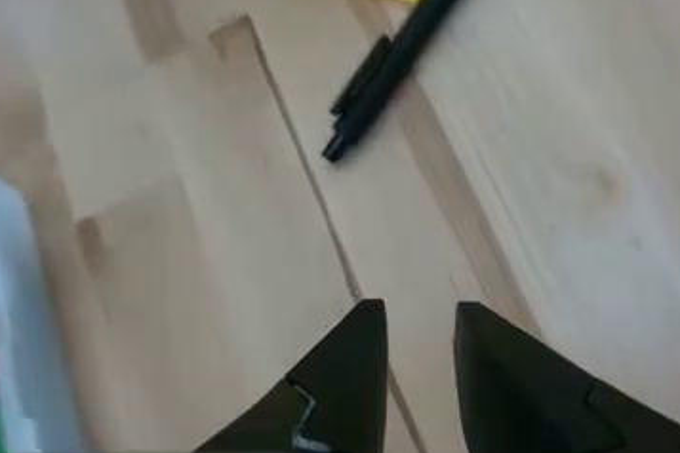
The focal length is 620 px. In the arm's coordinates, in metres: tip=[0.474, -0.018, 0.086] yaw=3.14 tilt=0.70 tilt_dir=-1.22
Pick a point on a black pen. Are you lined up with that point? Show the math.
Black pen: pixel (389, 61)
Going straight down, the gripper lands at: (471, 358)
Gap right in the picture ≈ -0.019 m
Gap up in the picture ≈ 0.091 m
Picture right, in the arm's axes = (cos(yaw), sin(yaw)) = (cos(3.14), sin(3.14)) = (-1.000, 0.002)
Picture up, in the arm's axes = (-sin(yaw), cos(yaw)) = (-0.002, -1.000)
Move = gap right × picture right + gap up × picture up = -0.019 × (-1.000, 0.002) + 0.091 × (-0.002, -1.000) = (0.019, -0.091) m
Target = tip + move = (0.474, -0.018) + (0.019, -0.091) = (0.493, -0.109) m
Length of the move = √(0.019² + (-0.091)²) = 0.093 m
Lined up (within 0.02 m)? 0.093 ≥ 0.02, so no
